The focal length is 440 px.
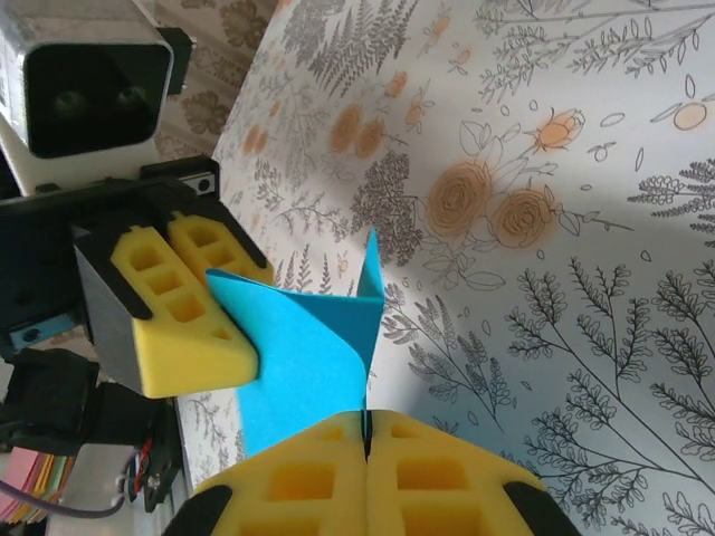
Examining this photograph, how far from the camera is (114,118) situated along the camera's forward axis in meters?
0.144

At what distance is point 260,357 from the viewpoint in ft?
0.469

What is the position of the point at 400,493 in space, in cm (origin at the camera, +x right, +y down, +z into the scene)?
(0.6, 3.1, 6.0)

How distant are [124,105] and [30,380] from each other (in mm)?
365

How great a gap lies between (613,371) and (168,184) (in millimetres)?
175

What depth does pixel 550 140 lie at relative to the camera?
0.601 ft

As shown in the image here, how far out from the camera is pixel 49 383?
15.63 inches

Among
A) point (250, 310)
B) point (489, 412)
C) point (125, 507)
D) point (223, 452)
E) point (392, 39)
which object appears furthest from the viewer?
point (125, 507)

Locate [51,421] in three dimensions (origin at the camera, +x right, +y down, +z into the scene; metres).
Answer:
(-0.275, 0.137, 0.384)

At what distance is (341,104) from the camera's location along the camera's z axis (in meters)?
0.348

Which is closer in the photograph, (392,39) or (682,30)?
(682,30)

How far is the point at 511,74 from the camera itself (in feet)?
0.694

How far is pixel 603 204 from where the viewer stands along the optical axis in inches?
6.19

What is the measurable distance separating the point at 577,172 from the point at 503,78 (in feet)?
0.243

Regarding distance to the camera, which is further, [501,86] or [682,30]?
[501,86]

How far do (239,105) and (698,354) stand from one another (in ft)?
1.953

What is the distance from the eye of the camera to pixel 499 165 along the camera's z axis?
201 mm
